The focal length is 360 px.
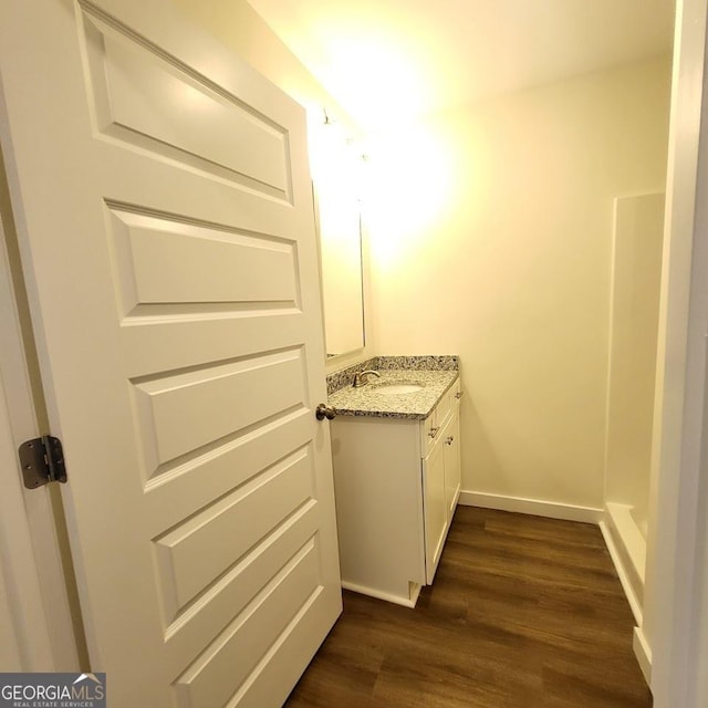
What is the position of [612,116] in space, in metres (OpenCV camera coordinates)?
(1.35, -1.24, 1.86)

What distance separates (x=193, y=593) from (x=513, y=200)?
2326mm

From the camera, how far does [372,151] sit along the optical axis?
92.6 inches

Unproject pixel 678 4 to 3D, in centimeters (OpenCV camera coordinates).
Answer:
(80, -86, 87)

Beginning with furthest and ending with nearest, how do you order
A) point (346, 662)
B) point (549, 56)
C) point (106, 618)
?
point (549, 56) > point (346, 662) > point (106, 618)

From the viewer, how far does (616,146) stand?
1.87 metres

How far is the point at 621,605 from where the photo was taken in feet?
5.06

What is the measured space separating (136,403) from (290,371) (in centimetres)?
53

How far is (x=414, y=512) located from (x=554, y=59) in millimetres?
2273

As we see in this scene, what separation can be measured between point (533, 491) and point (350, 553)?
4.19ft

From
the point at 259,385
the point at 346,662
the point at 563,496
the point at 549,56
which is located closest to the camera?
the point at 259,385

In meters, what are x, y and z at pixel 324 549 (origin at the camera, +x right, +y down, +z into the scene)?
(-0.12, 0.78, 1.41)

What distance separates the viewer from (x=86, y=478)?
0.66 meters

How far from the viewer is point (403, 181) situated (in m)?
2.29

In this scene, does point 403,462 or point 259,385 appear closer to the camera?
point 259,385

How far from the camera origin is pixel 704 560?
16.6 inches

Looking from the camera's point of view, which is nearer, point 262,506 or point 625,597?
point 262,506

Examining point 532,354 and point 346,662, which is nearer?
point 346,662

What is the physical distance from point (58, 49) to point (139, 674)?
122 centimetres

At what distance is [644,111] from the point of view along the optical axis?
181 centimetres

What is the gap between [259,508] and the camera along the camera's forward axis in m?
1.07

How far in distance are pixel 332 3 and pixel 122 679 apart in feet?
7.16

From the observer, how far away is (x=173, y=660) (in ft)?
2.69
